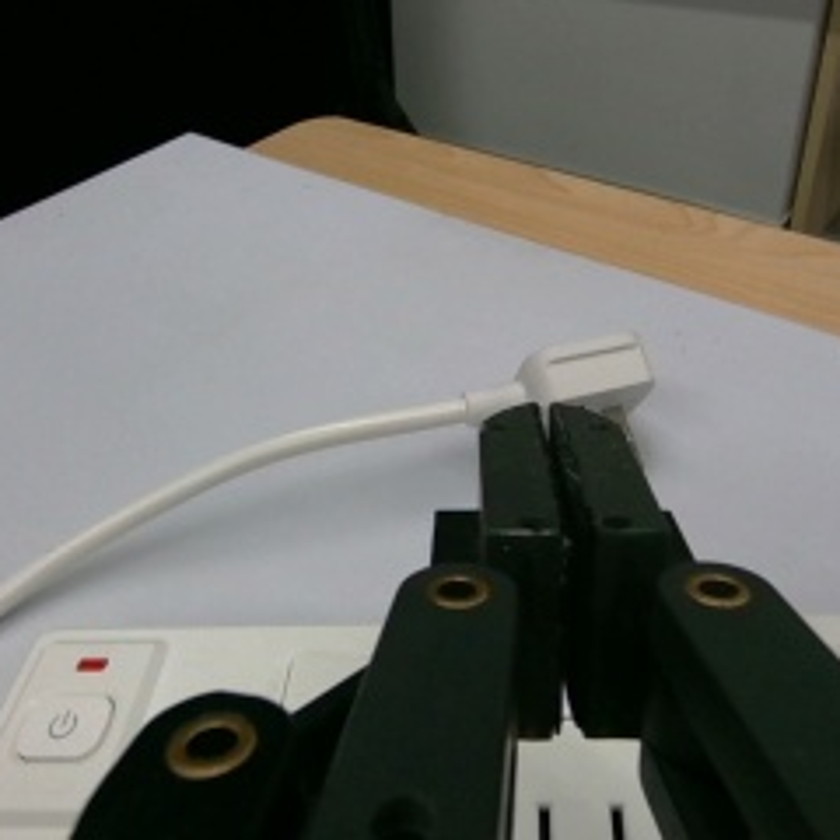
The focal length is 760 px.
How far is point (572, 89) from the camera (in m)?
1.410
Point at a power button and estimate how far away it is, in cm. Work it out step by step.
Position in the image: (64, 726)
Edge pixels: (66, 694), (66, 761)
Size in the image = 761 − 694 = 67 px
Actual size ≈ 1.3 cm
Distance from the camera = focal length × actual size / size in the image = 760 × 1.3 / 67 = 14.7 cm
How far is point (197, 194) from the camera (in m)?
0.392
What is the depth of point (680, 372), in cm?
25.4
